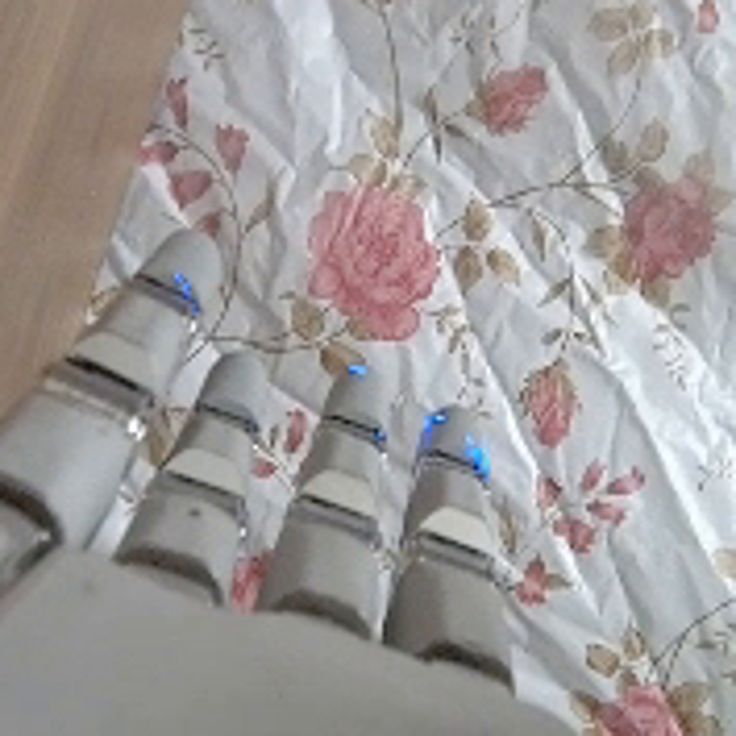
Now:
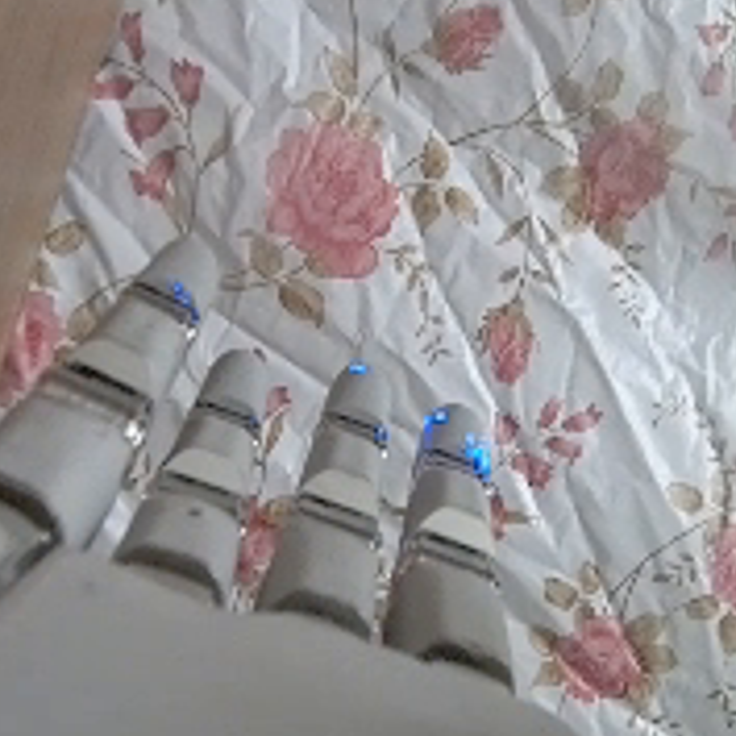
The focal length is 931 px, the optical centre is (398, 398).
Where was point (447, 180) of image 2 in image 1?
[488, 242]
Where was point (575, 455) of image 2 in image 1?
[619, 519]
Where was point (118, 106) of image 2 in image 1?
[163, 170]
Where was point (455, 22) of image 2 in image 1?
[498, 84]
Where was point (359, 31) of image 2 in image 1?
[402, 93]
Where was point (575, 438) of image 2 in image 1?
[619, 502]
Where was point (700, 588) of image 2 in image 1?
out of view
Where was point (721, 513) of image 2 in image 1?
out of view
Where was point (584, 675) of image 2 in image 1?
out of view
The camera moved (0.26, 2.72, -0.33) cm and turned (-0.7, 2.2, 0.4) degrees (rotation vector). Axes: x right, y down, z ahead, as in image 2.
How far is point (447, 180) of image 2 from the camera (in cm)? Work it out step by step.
Match in image 1: (488, 242)
Lens distortion: small, but non-square pixels can throw off triangulation
Depth ≈ 55.0 cm
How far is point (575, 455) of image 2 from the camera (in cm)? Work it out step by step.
Match in image 1: (619, 519)
Lens distortion: small, but non-square pixels can throw off triangulation
Depth ≈ 56.0 cm
